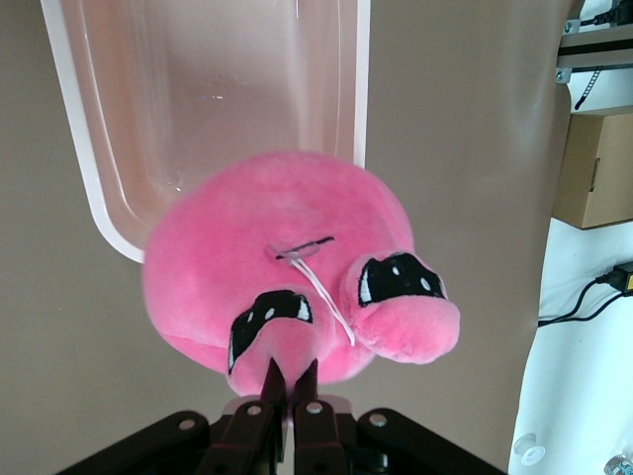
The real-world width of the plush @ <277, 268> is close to 0.150 meters.
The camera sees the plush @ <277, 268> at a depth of 0.192 meters.
